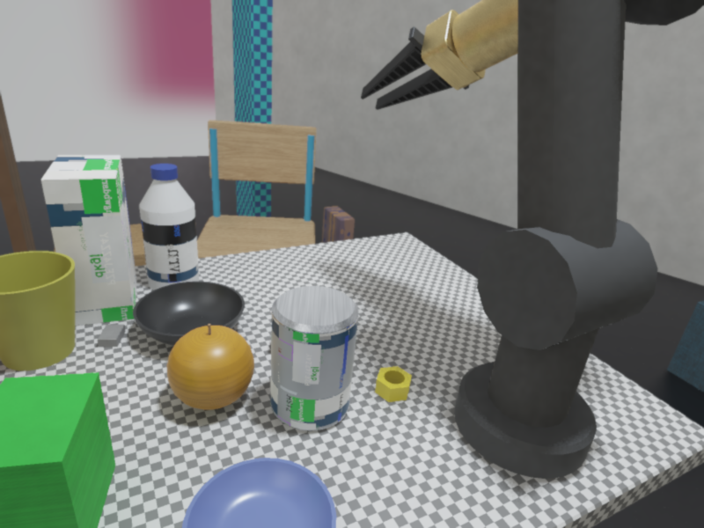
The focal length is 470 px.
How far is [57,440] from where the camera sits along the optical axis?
27.6cm

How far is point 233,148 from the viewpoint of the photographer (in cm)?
187.8

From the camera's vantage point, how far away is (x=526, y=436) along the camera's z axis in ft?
1.268

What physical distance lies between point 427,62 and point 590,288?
0.268 m

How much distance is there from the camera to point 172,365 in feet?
1.330

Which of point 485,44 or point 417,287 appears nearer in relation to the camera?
point 485,44

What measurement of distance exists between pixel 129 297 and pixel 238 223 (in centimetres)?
143.5

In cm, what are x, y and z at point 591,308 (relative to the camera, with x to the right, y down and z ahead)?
(16.4, 3.0, 32.5)

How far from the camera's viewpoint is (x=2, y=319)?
1.382ft

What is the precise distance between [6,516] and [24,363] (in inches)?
8.66

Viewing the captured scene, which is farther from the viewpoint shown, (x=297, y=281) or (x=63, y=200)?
(x=297, y=281)

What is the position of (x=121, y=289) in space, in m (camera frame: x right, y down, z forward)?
(-0.258, 0.029, 0.531)

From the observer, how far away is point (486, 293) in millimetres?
383

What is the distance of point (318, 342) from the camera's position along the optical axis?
0.374 metres

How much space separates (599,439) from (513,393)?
0.118 m

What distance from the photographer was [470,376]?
17.77 inches

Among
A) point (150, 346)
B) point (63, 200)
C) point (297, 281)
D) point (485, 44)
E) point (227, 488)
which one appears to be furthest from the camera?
point (297, 281)

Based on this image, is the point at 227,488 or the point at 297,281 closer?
the point at 227,488

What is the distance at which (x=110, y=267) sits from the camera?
0.516m

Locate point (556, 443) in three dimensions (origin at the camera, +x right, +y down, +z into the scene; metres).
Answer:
(0.165, 0.145, 0.382)

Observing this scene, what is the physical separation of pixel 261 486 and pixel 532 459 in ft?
0.704

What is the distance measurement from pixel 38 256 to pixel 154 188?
145mm

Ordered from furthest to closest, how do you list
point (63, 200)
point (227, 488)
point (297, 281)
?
point (297, 281) > point (63, 200) > point (227, 488)
